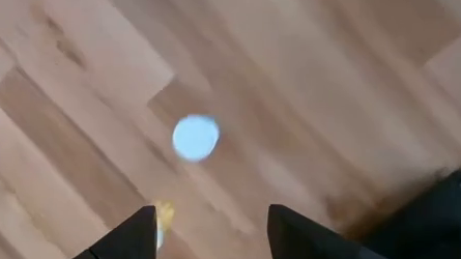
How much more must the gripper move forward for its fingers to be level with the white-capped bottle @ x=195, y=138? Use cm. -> 16.2
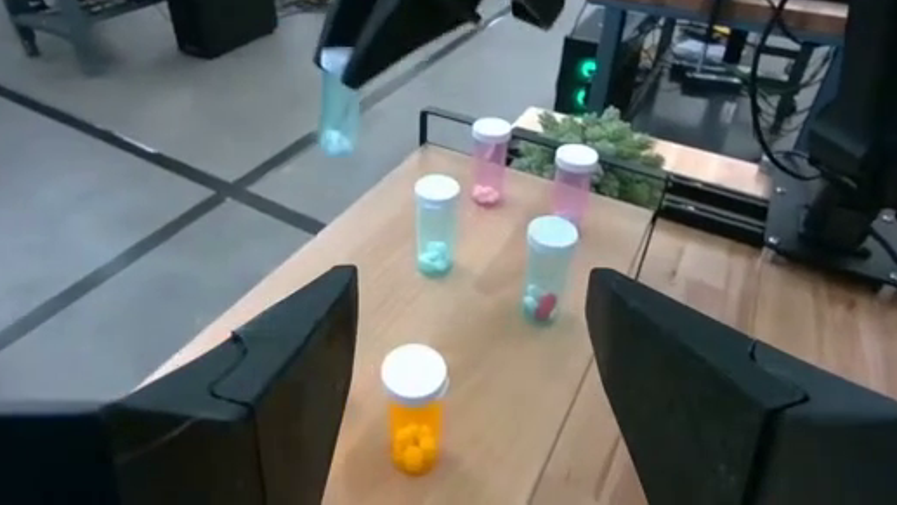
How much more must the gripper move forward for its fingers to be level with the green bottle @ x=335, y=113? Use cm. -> 23.4
